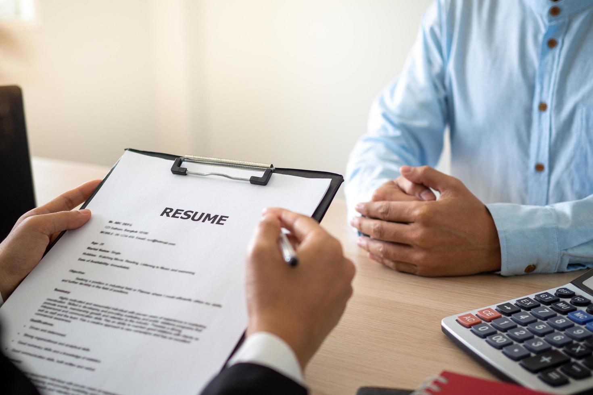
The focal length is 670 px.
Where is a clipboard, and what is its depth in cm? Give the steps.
Pixel: (236, 165)
Edge pixels: (98, 186), (338, 186)
Apparent size = 338 - 98 = 240 px
Real size ≈ 23.4 cm
Depth = focal length · real size / apparent size = 670 · 23.4 / 240 = 65.3 cm
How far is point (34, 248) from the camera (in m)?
0.65
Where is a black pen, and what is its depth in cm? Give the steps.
Pixel: (287, 250)
Edge pixels: (280, 231), (294, 266)
Apparent size = √((294 - 280)² + (266 - 231)²) = 38 px
Real size ≈ 3.0 cm
Depth = focal length · real size / apparent size = 670 · 3.0 / 38 = 52.9 cm
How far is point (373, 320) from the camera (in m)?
0.67
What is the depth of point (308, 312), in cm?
51.4
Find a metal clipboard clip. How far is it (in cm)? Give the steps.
Pixel: (224, 165)
Edge pixels: (173, 162), (271, 173)
Apparent size = √((271 - 173)² + (173 - 162)²) = 99 px
Real size ≈ 9.9 cm
Depth = focal length · real size / apparent size = 670 · 9.9 / 99 = 67.0 cm
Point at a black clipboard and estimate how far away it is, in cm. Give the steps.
Pixel: (288, 171)
Edge pixels: (84, 202), (335, 193)
Apparent size = √((335 - 84)² + (202 - 193)²) = 251 px
Real size ≈ 23.6 cm
Depth = focal length · real size / apparent size = 670 · 23.6 / 251 = 63.0 cm
